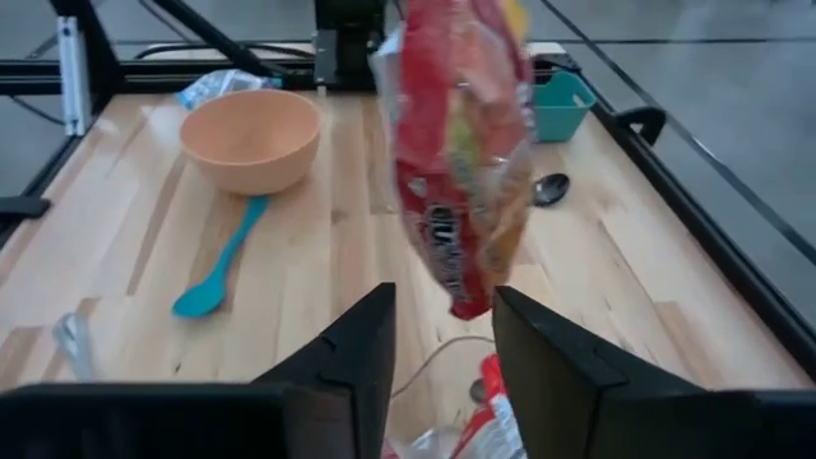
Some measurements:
Q1. Specify the displacement of the fingertips to the red ramen packet at (466,123), resolved along the gripper's left-right, up-down and forward-back axes. Answer in cm. Digits only. Count right and down and forward as positive.
A1. (+0, -5, +0)

